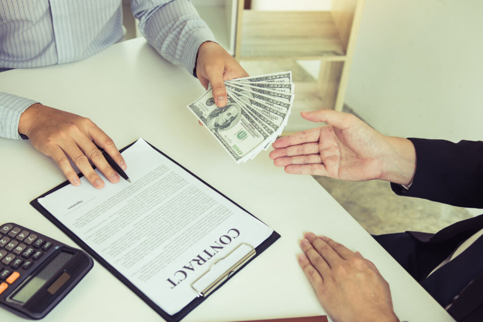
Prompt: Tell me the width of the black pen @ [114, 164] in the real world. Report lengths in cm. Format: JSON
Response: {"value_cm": 0.9}

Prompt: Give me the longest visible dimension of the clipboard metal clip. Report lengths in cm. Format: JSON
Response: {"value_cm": 10.1}

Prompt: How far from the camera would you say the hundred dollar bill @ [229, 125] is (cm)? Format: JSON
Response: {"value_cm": 95.1}

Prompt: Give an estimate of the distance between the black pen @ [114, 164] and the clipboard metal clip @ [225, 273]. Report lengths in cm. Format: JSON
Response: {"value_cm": 26.4}

